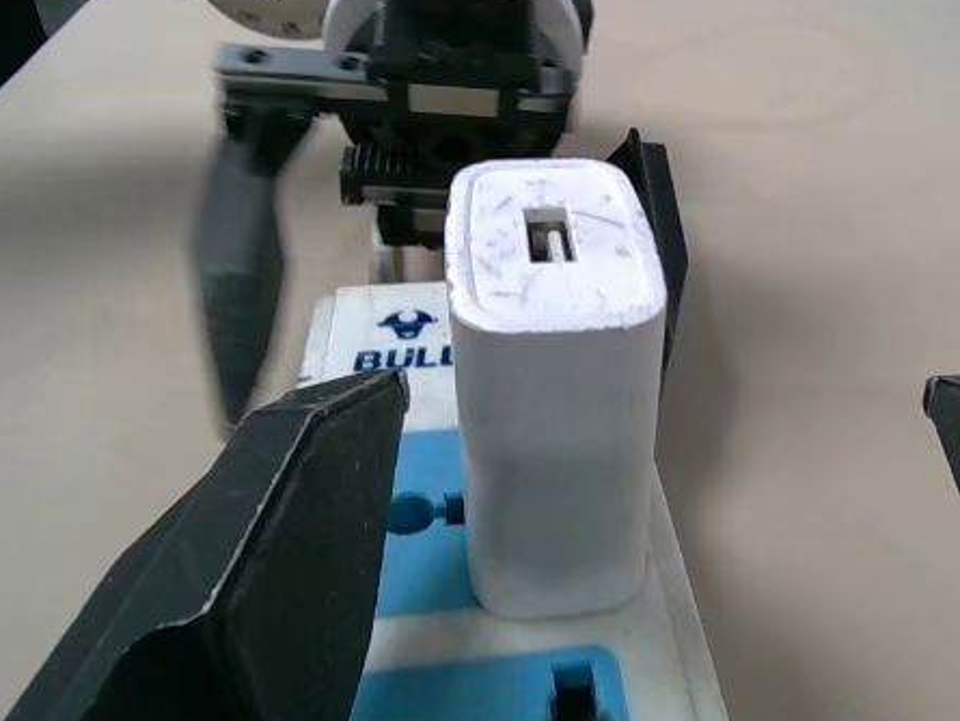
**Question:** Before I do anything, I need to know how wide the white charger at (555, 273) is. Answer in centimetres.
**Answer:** 2.3

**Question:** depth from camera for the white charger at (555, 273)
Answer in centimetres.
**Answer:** 9.8

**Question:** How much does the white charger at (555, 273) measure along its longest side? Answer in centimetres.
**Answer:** 6.0

